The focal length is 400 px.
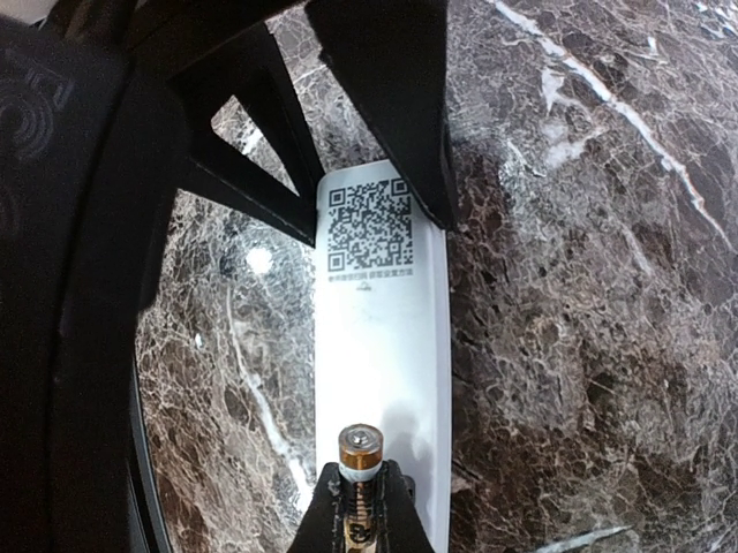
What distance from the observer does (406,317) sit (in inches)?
4.05

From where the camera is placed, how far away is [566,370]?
10.5 centimetres

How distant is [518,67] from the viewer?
129 mm

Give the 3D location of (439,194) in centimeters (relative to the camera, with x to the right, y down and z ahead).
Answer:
(2.0, -2.0, 9.4)

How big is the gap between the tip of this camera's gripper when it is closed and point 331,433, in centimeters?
1.5

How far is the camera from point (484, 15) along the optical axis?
0.138 metres

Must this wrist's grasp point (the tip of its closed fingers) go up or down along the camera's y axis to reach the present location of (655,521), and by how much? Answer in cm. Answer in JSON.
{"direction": "down", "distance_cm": 2.5}

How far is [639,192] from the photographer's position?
0.106m

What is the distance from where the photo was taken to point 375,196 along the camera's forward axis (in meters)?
0.112

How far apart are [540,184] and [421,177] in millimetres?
56

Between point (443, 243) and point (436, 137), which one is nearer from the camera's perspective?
point (436, 137)

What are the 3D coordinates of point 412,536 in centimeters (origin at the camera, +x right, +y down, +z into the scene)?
(1.0, 4.7, 6.1)

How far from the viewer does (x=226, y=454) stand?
0.448ft

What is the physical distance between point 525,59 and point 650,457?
0.147m

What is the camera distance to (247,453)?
13.4 centimetres

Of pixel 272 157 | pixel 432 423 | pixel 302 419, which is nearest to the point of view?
pixel 432 423

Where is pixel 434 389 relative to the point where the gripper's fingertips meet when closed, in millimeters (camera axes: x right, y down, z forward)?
(19, -23, 4)

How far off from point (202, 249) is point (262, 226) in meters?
0.031

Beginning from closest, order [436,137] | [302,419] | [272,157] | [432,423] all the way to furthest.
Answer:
[436,137] → [432,423] → [302,419] → [272,157]

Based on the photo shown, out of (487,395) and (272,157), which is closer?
(487,395)

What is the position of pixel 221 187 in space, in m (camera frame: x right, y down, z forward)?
(-0.032, -0.021, 0.088)

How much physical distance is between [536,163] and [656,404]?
0.088 m

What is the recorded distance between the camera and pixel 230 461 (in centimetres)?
13.5

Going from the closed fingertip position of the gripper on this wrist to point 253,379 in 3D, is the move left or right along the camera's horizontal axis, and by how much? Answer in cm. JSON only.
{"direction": "left", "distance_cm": 3.9}

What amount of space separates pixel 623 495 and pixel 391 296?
0.096 metres

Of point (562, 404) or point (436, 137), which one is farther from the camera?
point (562, 404)

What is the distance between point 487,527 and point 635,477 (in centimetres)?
4.9
